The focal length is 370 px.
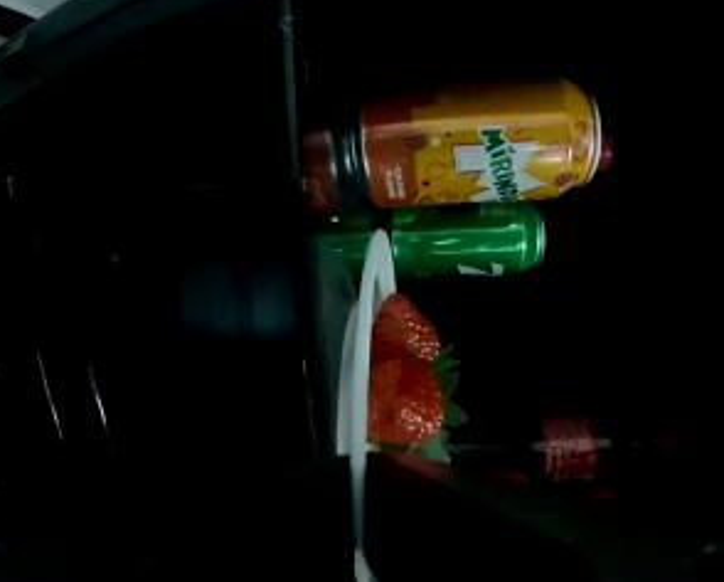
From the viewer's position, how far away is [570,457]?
242 millimetres

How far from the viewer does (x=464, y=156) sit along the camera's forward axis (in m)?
0.148

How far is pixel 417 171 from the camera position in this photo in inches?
6.09

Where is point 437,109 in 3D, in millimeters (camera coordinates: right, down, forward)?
(32, -75, 143)

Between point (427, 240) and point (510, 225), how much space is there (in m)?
0.057

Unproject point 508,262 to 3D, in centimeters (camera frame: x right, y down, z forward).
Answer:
(9.8, -1.8, 24.1)

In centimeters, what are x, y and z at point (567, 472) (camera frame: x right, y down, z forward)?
(14.7, 13.1, 23.7)

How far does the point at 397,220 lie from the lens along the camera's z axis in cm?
24.8

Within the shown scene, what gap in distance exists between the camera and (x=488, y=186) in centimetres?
15.7

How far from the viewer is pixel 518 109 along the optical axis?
0.138 m

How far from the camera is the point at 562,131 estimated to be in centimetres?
13.8

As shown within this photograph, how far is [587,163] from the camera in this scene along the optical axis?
0.476 ft

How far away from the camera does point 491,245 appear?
23.9 cm
